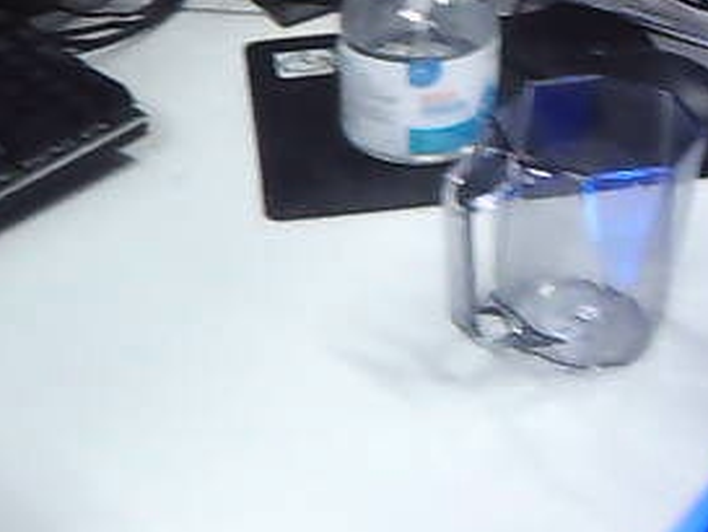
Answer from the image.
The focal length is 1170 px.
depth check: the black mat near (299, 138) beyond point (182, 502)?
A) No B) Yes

B

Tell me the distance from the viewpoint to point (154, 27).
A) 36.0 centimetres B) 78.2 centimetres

B

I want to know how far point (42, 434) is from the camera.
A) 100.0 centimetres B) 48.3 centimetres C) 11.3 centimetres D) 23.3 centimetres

B

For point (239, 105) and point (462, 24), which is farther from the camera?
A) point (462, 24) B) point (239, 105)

B

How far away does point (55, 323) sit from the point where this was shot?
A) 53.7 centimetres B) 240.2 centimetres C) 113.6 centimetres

A

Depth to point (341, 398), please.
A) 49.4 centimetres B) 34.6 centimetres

A

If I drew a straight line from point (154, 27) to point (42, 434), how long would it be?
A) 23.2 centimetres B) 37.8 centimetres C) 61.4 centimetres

B

